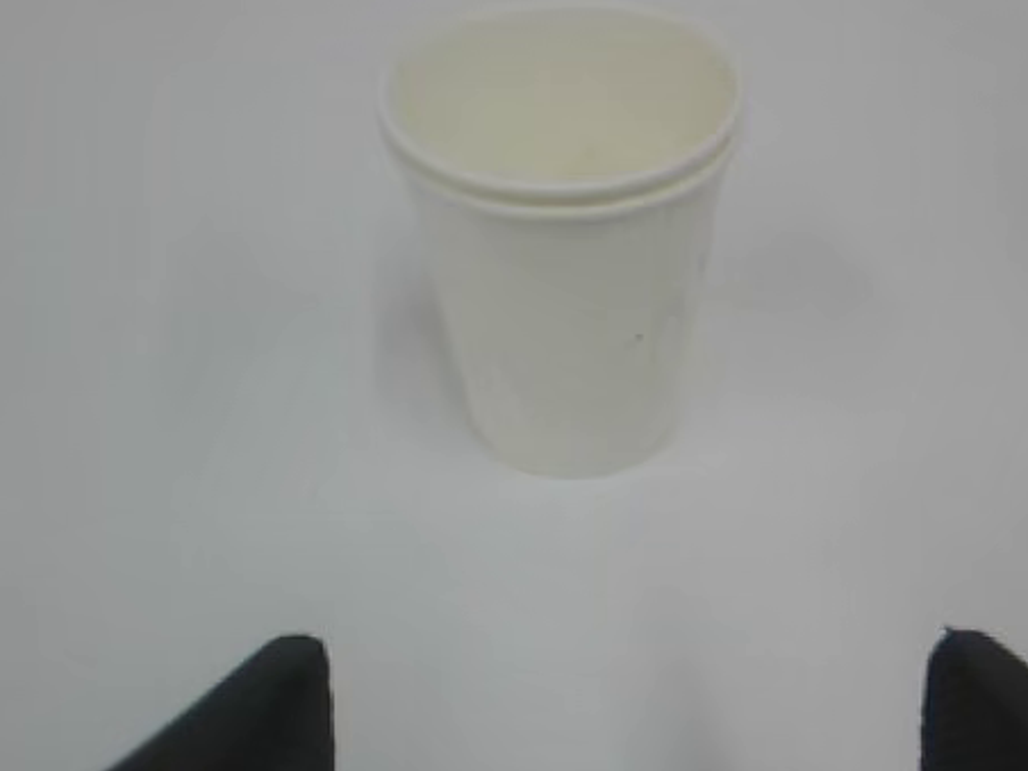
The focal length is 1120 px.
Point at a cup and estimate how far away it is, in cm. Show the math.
Location: (558, 137)
Opposite edges: (559, 5), (559, 474)
Size in pixels = 474 - 5 = 469 px
Real size ≈ 10.4 cm
Depth = focal length * real size / size in pixels = 1120 * 10.4 / 469 = 24.8 cm
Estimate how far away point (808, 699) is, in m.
0.22
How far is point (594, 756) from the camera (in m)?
0.21
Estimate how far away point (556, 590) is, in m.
0.24
